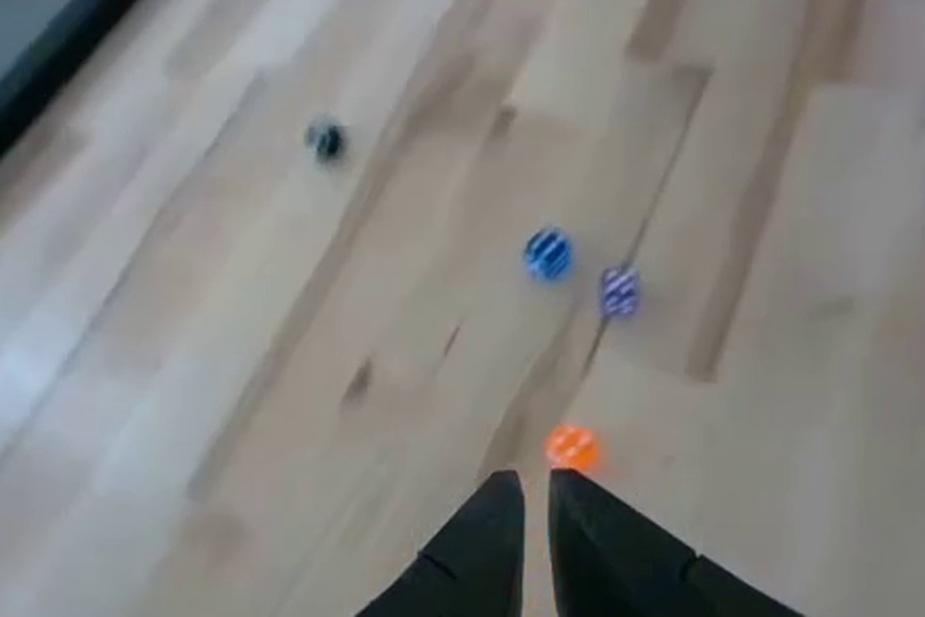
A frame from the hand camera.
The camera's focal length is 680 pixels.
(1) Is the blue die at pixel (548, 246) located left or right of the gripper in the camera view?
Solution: right
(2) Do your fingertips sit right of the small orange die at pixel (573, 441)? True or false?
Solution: False.
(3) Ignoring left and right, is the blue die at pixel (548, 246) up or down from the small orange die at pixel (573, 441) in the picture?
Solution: up
